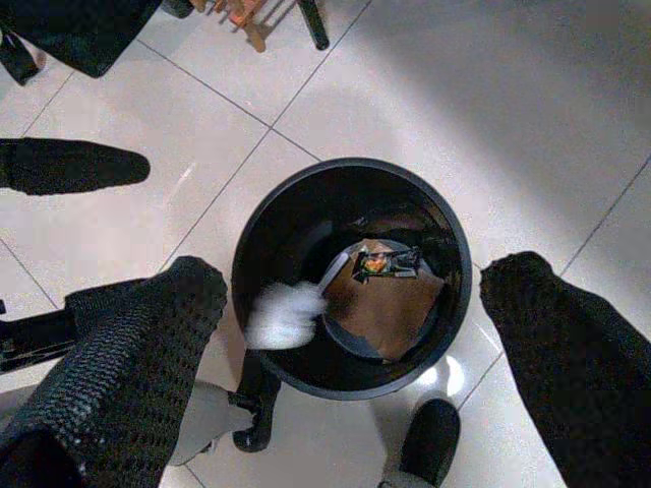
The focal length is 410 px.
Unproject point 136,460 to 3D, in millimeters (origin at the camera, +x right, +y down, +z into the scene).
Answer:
(-29, 34, 63)

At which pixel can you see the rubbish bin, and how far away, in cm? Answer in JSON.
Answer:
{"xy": [306, 193], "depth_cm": 48.0}

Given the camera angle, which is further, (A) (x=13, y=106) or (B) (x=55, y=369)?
(A) (x=13, y=106)

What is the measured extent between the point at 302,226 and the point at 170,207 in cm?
36.5

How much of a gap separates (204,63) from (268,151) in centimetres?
26.3

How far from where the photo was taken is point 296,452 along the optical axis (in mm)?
617

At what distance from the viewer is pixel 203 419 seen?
445 mm

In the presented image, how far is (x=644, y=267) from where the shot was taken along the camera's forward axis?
0.56 metres

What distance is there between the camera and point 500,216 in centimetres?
61.7

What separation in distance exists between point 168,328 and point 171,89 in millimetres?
898

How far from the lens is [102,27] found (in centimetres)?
86.1

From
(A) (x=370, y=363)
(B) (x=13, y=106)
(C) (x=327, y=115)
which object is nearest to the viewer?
(A) (x=370, y=363)

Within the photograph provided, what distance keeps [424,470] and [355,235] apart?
0.33 meters

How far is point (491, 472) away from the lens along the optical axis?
54.9 centimetres

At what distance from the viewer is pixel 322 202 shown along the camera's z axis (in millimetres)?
517

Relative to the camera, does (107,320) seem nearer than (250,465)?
Yes

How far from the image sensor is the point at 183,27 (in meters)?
0.88

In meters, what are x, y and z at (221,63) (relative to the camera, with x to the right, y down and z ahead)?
(-0.212, -0.360, 0.832)

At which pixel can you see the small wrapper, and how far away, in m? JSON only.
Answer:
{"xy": [383, 262], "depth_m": 0.592}
